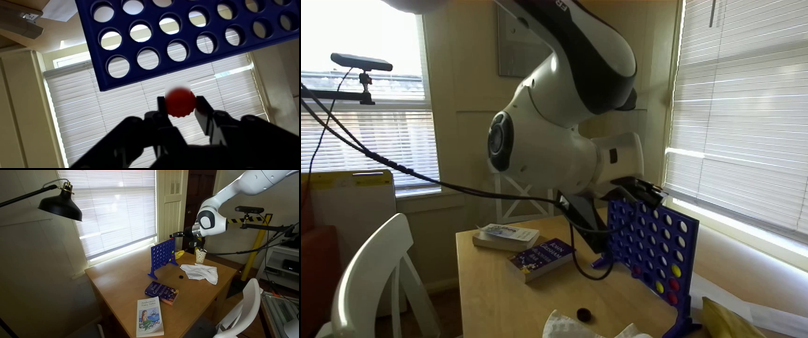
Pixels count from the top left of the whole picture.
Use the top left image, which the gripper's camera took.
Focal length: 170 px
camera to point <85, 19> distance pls 18.6 cm, roughly.
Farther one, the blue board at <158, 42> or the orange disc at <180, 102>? The blue board is further.
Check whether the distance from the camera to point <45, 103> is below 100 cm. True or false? true
